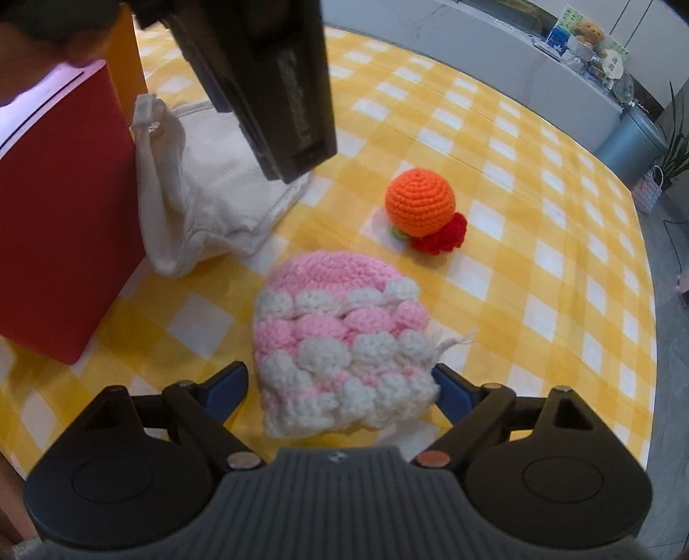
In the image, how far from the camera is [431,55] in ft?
3.873

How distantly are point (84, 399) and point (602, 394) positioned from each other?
1.130ft

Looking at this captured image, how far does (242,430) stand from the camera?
122 mm

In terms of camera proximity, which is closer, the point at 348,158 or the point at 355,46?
the point at 348,158

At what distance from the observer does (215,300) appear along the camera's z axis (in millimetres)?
165

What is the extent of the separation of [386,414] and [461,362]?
3.28 inches

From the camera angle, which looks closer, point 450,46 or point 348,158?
point 348,158

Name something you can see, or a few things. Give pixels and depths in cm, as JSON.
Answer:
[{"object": "counter", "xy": [495, 54], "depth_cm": 102.1}, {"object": "white cloth bag", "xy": [215, 181], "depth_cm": 19.0}, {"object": "orange ball", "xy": [420, 202], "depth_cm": 16.9}]

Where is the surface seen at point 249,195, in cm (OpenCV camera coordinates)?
(-5.7, -5.9, 19.2)

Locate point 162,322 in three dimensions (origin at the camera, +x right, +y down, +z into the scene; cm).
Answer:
(-9.6, 1.8, 15.6)

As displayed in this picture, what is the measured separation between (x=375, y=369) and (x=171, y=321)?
0.113 meters

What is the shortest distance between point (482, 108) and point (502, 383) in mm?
294

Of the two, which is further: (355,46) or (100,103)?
(355,46)

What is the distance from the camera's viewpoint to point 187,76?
252mm

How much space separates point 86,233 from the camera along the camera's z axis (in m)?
0.120

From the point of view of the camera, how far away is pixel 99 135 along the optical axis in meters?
0.100

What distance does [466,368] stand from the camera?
17.1cm

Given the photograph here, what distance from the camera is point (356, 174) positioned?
0.216 m
